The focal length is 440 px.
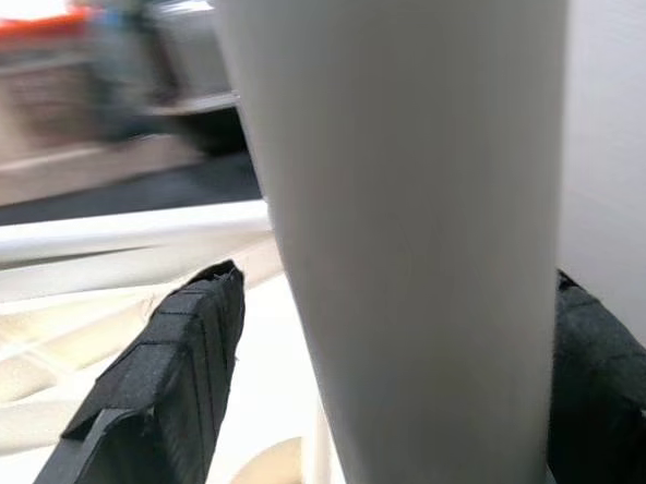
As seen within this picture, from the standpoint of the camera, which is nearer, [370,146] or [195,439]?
[370,146]

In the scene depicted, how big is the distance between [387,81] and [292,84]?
0.011m

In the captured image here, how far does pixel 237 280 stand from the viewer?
0.101m

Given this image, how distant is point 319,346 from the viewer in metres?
0.065

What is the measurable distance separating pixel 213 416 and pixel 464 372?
4.4 centimetres

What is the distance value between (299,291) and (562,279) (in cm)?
4.7

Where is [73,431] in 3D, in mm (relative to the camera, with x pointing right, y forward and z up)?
(-33, 59, -25)

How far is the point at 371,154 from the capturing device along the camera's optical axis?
48mm

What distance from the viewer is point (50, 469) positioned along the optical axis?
0.182 feet

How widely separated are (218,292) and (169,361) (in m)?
0.024

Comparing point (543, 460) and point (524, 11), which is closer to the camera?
point (524, 11)

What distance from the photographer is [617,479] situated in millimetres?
62

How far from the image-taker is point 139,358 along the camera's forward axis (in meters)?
0.067

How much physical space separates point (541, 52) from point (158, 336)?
0.216 ft

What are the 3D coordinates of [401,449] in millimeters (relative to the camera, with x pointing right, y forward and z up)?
(12, 66, -31)

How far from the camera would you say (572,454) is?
0.068 metres

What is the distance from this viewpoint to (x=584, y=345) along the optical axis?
65 mm

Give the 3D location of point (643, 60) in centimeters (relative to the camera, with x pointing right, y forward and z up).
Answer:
(15.5, 20.8, 8.8)

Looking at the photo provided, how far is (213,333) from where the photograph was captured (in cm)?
8.0

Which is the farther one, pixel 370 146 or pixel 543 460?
pixel 543 460

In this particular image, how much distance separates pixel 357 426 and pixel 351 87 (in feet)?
0.165
